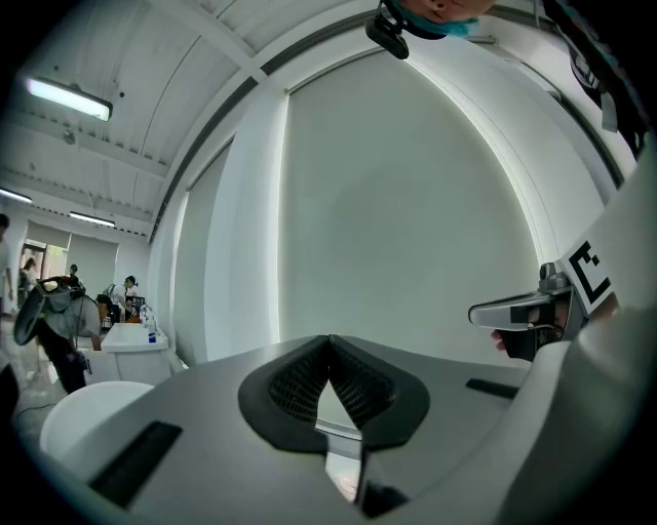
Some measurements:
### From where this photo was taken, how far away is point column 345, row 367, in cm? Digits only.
8.3

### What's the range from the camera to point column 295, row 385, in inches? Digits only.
2.8

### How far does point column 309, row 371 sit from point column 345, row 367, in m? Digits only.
0.022

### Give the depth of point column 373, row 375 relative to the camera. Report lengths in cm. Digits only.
6.3

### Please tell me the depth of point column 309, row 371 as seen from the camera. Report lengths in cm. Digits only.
8.3

